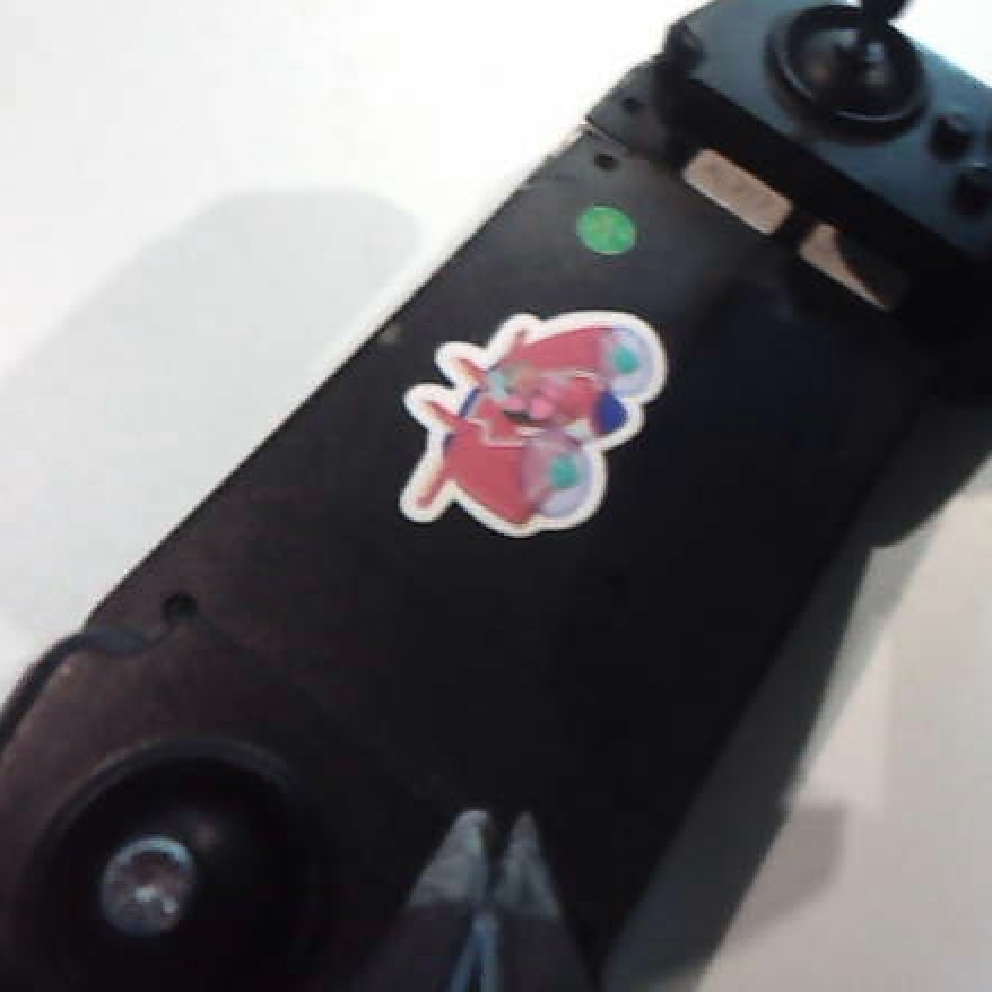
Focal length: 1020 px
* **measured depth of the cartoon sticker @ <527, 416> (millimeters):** 160
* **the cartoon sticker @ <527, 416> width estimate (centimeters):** 3.5
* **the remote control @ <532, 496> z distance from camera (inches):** 6.1
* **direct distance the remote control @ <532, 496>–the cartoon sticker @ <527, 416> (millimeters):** 14
